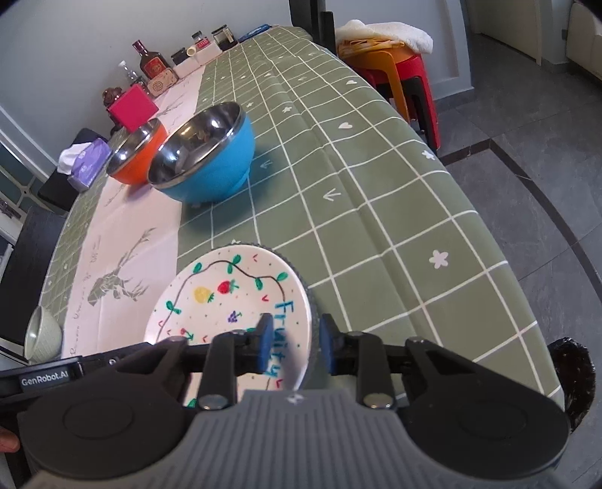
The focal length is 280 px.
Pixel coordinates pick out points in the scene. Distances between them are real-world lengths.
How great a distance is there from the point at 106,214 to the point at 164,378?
0.538 metres

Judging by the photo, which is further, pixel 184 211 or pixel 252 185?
pixel 184 211

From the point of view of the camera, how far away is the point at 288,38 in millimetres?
595

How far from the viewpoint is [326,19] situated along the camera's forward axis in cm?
47.4

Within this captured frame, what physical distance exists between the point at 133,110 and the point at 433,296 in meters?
0.896

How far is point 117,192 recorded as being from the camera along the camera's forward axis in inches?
19.37

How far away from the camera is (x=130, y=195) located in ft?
1.464

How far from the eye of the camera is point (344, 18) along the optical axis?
0.855m

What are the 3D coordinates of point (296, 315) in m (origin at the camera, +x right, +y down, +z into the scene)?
(0.000, 0.036, 0.163)

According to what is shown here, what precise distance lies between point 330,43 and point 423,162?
1.701ft

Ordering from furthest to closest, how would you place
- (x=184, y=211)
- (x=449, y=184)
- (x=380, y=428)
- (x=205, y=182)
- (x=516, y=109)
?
(x=516, y=109), (x=184, y=211), (x=205, y=182), (x=449, y=184), (x=380, y=428)

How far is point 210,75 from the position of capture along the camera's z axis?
67.8cm

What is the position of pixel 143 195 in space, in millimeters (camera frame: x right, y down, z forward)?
(-254, -96, 414)

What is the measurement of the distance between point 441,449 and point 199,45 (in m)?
1.167

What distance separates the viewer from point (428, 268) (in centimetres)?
17.3

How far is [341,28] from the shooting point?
76.9cm

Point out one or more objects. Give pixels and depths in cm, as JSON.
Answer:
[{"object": "counter", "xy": [376, 210], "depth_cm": 21.4}, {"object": "fruit plate", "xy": [229, 296], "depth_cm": 20.4}]

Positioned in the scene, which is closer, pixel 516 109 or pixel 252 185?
pixel 252 185
